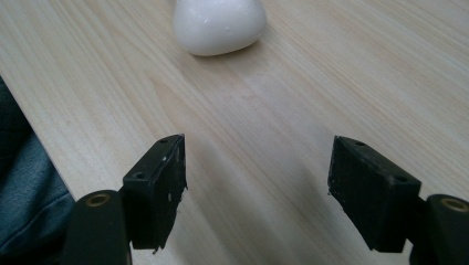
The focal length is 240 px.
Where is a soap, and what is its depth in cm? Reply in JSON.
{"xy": [219, 22], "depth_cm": 12.2}
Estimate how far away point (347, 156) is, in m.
0.08
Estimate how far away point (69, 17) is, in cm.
15.9
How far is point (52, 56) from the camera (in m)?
0.15
